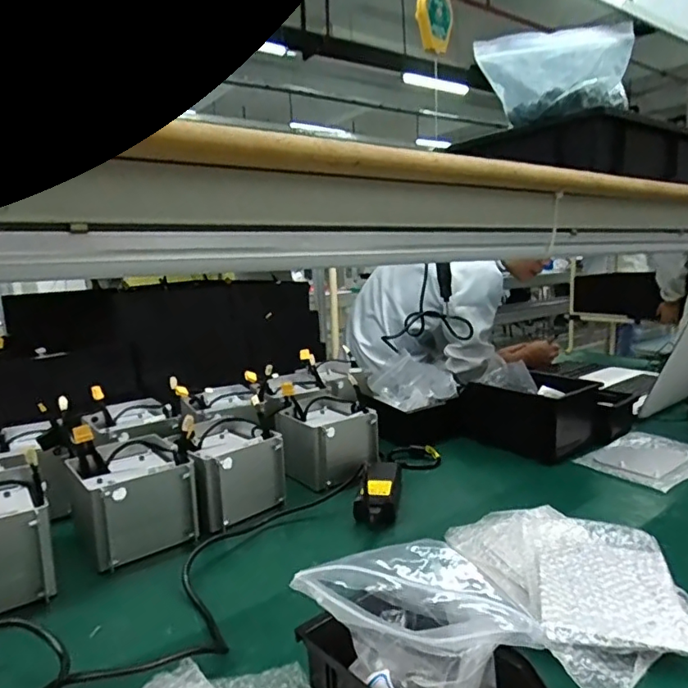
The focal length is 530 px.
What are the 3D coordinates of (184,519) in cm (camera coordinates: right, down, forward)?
(-20.5, 22.7, 69.0)

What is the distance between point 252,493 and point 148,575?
0.547 ft

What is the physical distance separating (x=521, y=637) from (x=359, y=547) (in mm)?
358

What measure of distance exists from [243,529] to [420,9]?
103.0cm

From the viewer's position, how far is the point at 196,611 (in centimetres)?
56.0

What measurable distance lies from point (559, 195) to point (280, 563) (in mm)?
546

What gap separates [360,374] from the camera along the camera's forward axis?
115.4cm

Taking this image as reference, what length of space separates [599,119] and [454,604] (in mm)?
557

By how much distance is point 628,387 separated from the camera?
1415 millimetres

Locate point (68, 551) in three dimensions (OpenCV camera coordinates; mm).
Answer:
(-353, 267, 693)

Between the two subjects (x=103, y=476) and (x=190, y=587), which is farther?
(x=103, y=476)

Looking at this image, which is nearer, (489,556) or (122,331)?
(489,556)

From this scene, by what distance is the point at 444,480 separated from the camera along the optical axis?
0.863 m

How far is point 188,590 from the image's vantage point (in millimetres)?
588

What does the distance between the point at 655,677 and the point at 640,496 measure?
1.248 ft

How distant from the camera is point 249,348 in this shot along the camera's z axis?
152.2 cm

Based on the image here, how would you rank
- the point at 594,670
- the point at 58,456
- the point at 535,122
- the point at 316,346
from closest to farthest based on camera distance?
the point at 594,670, the point at 535,122, the point at 58,456, the point at 316,346

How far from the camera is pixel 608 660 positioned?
1.482ft

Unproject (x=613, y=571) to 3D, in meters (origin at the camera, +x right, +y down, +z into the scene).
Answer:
(0.281, 0.237, 0.536)

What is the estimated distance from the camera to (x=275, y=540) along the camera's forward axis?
0.697 metres

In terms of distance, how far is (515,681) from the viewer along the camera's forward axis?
1.236 ft

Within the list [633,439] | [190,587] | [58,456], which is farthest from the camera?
[633,439]

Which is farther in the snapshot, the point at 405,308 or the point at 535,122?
the point at 405,308
